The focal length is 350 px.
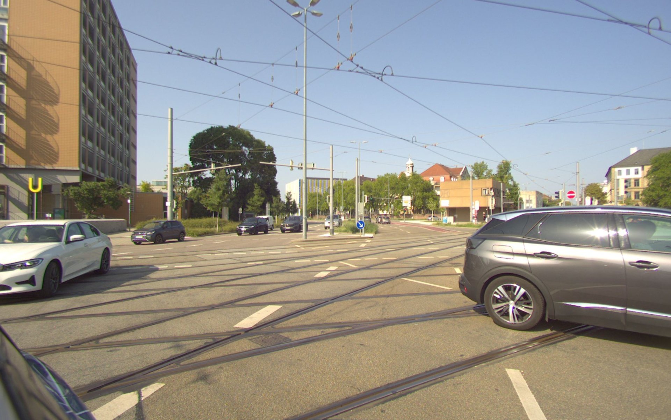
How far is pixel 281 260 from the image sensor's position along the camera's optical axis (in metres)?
11.1

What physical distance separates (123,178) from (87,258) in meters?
72.9

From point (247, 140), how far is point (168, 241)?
5208cm

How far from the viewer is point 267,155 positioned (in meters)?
69.9

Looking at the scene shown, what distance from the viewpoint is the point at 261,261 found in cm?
1072

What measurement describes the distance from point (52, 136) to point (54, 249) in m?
48.6

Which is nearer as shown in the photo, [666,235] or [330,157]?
[666,235]

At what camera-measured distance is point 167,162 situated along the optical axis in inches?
1170

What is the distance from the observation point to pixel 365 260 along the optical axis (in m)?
10.8

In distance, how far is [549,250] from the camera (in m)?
4.26

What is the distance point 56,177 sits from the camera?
44.5 meters

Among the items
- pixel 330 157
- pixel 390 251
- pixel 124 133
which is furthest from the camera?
pixel 124 133

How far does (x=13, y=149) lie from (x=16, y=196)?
552 cm

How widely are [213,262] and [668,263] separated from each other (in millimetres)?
10036

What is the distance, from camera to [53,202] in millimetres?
47372

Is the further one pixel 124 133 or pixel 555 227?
pixel 124 133

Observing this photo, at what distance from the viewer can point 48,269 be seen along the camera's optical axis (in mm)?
6742

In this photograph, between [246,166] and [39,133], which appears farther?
[246,166]

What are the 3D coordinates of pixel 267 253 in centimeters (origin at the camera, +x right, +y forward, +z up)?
(-238, 1330, -166)

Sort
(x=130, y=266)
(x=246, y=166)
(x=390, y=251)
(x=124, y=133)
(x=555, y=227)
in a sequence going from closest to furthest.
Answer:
(x=555, y=227), (x=130, y=266), (x=390, y=251), (x=246, y=166), (x=124, y=133)

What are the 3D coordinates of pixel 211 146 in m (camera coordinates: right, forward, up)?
(-23.49, 69.06, 12.06)

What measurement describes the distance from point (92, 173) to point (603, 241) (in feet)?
202

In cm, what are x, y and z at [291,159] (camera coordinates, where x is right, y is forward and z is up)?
(-330, 2938, 405)
